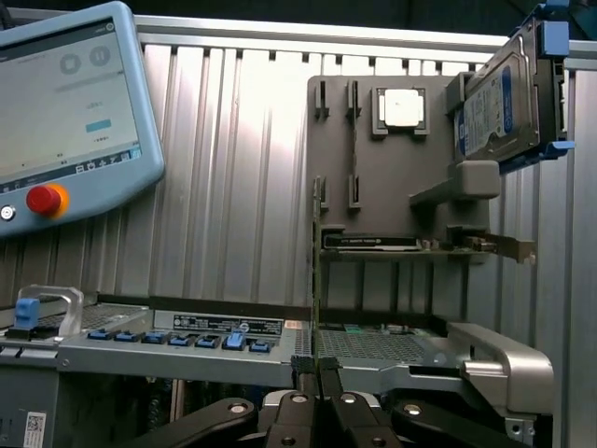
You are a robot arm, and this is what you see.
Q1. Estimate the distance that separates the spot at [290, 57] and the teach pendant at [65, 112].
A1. 0.262 m.

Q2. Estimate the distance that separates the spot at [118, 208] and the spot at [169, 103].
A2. 0.139 m.

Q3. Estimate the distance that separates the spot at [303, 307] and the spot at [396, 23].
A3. 1.295 m.

